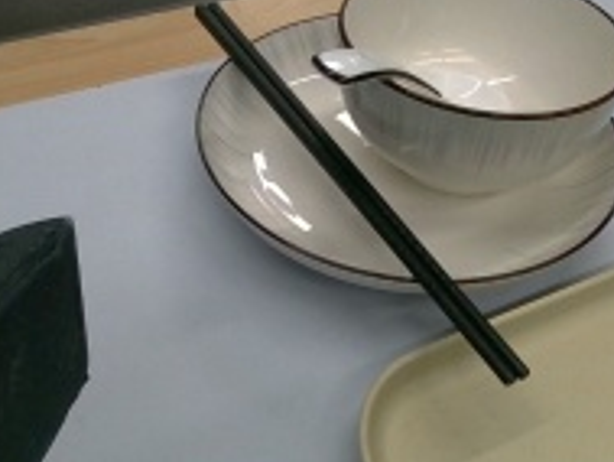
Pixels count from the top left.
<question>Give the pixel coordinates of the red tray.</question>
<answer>No red tray visible</answer>
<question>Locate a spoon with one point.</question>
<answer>(371, 69)</answer>
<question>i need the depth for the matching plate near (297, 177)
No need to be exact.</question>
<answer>12 inches</answer>
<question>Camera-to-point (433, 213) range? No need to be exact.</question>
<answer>12 inches</answer>
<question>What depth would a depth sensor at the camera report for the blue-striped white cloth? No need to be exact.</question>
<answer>No blue-striped white cloth in this image</answer>
